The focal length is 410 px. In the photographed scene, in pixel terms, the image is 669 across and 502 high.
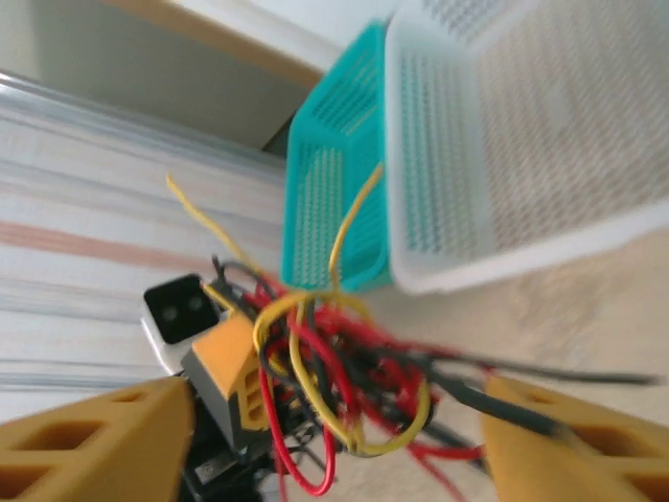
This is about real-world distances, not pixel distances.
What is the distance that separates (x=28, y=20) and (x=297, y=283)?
2.956 metres

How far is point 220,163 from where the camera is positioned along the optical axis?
0.872 m

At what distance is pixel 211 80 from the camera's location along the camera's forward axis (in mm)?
2933

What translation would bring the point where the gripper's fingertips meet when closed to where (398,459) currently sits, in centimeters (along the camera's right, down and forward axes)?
(7.9, 21.7, 39.4)

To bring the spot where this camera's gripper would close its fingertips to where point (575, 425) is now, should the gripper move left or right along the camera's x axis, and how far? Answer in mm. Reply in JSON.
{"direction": "right", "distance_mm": 42}

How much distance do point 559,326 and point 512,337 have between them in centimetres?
4.8

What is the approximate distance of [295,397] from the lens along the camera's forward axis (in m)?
0.226

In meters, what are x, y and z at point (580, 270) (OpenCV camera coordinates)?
(0.210, 0.019, 0.346)

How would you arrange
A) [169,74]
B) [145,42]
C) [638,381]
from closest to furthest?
[638,381] < [145,42] < [169,74]

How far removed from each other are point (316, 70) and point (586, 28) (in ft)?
1.544

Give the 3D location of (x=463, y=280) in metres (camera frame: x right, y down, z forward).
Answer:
(0.102, 0.025, 0.319)

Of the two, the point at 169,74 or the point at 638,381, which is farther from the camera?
the point at 169,74

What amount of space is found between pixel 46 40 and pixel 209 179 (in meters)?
2.651

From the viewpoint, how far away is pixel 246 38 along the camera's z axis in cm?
67.8

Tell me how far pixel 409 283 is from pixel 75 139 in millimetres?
683

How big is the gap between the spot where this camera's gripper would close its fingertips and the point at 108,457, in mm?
47

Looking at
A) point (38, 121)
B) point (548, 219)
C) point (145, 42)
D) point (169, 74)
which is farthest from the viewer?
point (169, 74)

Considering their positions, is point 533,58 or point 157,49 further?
point 157,49

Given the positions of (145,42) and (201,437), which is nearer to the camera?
(201,437)

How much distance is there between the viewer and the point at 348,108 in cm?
67.6

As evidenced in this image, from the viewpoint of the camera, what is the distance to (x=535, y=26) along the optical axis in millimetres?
427

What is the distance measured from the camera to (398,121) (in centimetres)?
45.2

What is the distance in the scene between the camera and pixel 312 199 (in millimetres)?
682

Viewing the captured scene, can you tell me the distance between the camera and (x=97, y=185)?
0.739 meters

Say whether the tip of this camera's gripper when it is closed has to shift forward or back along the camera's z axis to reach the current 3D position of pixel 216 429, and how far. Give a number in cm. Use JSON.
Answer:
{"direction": "forward", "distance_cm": 13.6}

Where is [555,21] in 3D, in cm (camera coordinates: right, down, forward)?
(22.2, -22.6, 40.6)

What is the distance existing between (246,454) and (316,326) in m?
0.105
